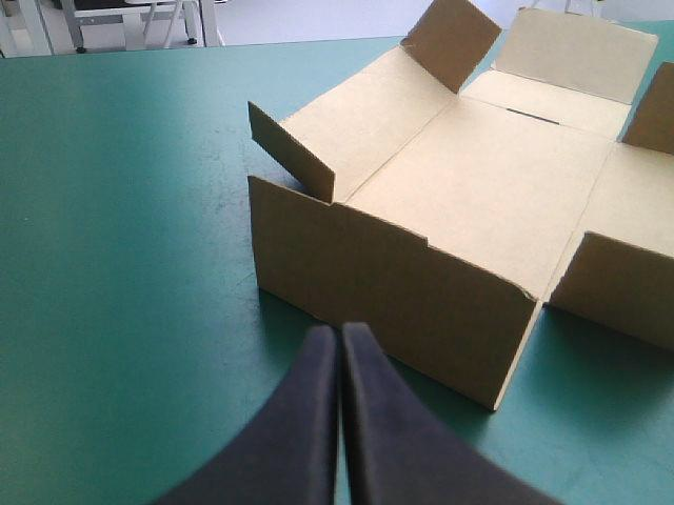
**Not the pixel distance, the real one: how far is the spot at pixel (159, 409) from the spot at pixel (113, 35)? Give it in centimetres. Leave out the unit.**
263.9

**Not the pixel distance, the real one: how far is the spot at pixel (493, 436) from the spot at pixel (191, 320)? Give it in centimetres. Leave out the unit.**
20.4

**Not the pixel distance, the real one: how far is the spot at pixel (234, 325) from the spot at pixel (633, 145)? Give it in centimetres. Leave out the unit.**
44.6

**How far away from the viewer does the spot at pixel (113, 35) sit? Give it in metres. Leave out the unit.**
2.536

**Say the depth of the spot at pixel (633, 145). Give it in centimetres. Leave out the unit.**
54.0

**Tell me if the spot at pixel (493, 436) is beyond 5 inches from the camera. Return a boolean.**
true

